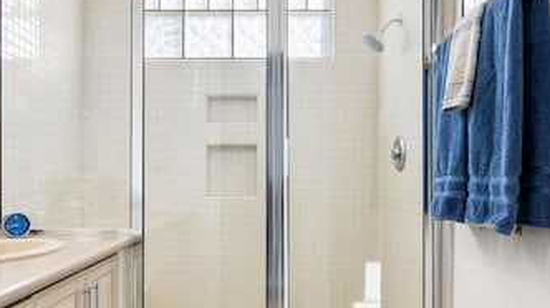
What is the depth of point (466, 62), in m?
1.566
